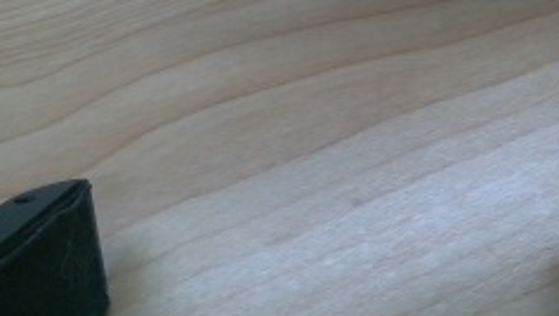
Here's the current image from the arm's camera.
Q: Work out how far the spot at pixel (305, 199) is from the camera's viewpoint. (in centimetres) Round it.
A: Approximately 10 centimetres
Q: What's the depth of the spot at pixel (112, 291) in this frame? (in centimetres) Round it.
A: Approximately 10 centimetres
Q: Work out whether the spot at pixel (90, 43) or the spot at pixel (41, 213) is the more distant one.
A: The spot at pixel (90, 43)
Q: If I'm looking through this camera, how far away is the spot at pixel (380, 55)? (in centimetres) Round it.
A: Approximately 12 centimetres
